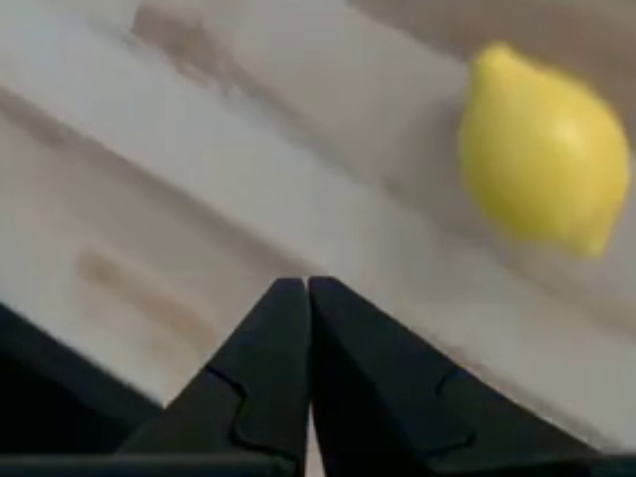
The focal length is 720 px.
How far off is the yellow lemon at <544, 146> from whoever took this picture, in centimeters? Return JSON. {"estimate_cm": 19.5}
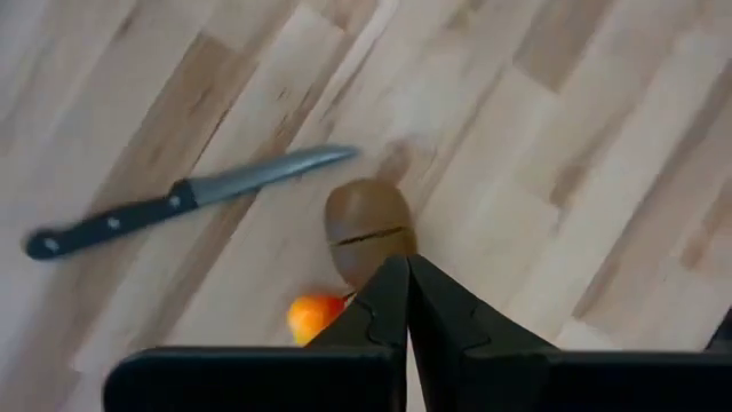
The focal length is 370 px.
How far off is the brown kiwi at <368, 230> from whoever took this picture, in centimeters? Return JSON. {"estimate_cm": 19.9}
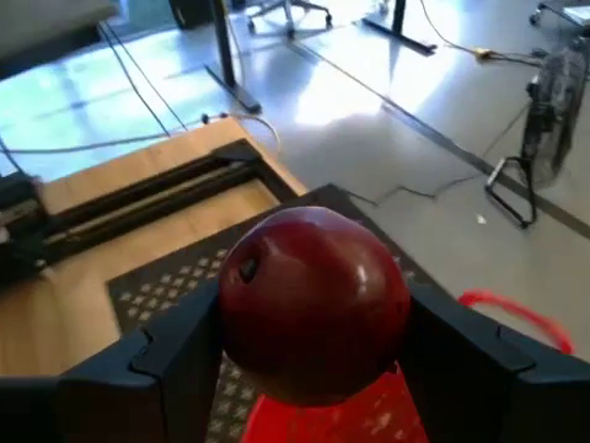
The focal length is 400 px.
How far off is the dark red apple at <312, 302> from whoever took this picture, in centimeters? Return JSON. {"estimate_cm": 8.4}
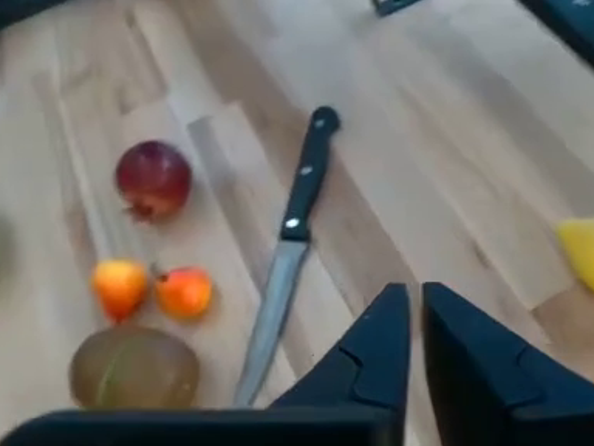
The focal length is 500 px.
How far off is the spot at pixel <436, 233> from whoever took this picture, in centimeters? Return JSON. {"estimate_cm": 30.7}
